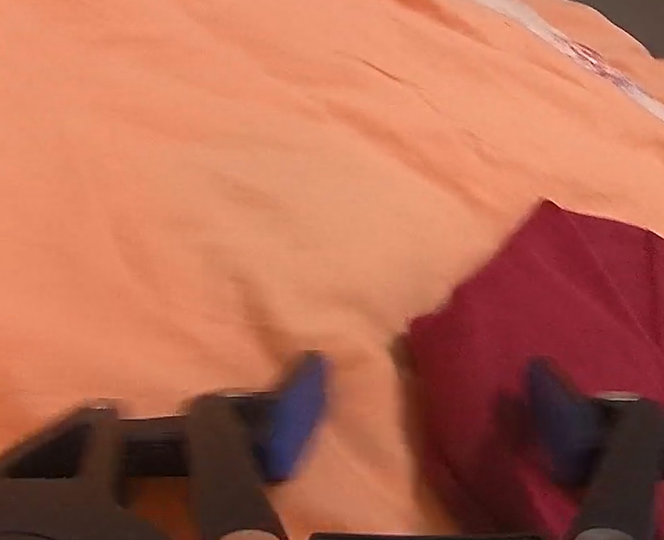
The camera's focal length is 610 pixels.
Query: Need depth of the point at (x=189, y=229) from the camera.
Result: Looks like 0.175 m.
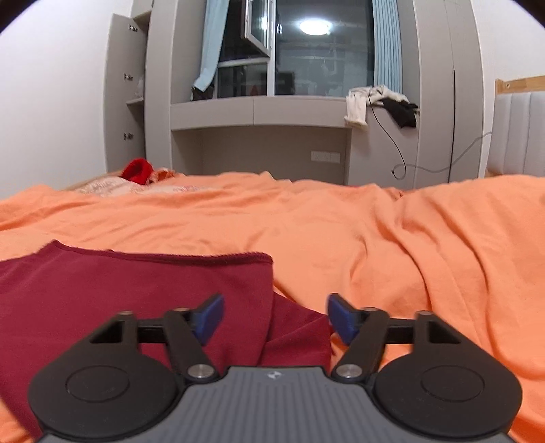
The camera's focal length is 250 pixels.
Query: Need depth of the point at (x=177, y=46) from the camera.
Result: Looks like 1.505 m.
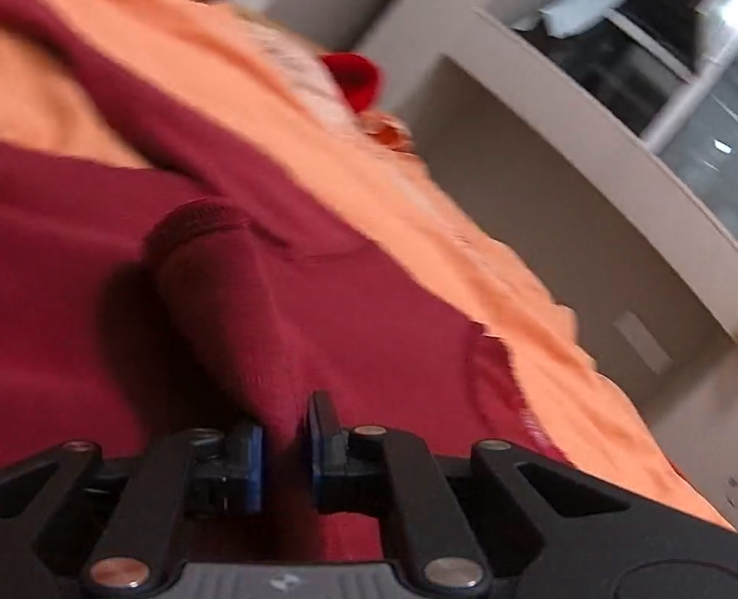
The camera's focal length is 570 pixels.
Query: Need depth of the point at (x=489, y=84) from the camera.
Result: Looks like 1.747 m.
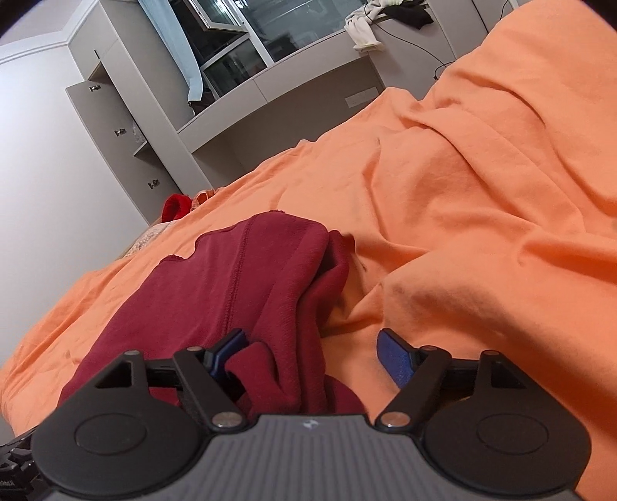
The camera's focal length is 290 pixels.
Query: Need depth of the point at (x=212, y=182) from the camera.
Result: Looks like 1.944 m.
